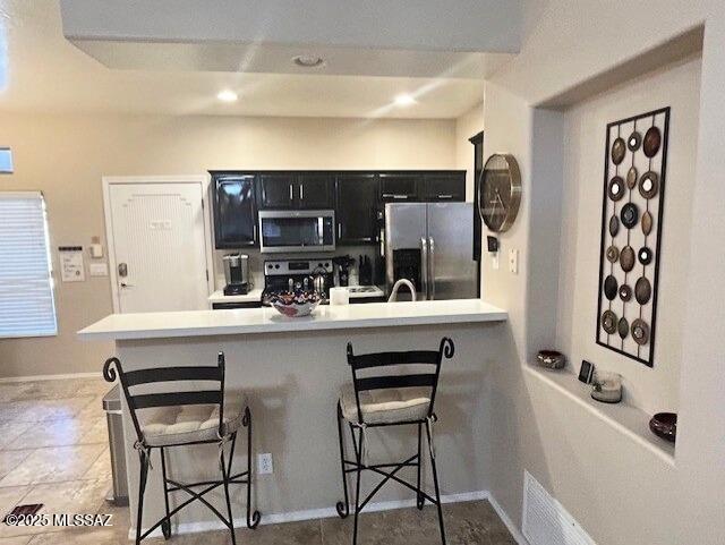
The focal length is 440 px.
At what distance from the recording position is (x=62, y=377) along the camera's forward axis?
4.63 meters

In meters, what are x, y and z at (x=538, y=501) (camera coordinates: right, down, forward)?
(0.78, 1.01, 1.96)

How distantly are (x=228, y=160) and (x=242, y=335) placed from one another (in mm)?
2972

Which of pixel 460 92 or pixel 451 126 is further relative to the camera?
pixel 451 126

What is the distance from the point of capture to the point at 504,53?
203 cm

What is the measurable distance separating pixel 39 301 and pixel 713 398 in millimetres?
5480

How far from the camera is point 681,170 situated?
1.37m

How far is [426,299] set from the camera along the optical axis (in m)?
4.06

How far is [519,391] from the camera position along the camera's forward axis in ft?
7.00

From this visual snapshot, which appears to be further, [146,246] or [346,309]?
[146,246]

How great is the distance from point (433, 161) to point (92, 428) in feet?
13.3

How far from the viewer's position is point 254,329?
80.0 inches

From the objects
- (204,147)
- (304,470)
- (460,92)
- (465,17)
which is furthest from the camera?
(204,147)

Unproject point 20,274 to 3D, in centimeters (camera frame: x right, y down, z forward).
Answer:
(-351, 2, 457)

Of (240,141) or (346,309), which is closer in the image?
(346,309)

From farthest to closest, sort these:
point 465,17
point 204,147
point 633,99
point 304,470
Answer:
point 204,147 → point 304,470 → point 465,17 → point 633,99

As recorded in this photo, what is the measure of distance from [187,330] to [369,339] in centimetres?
87

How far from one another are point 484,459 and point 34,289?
4662mm

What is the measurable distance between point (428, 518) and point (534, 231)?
1561 mm

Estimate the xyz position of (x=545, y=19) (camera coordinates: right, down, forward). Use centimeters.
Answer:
(75, -103, 182)

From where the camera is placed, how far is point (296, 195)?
4.40 m

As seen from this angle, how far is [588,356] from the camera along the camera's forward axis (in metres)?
1.86

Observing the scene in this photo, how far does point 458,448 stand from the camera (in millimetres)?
2428
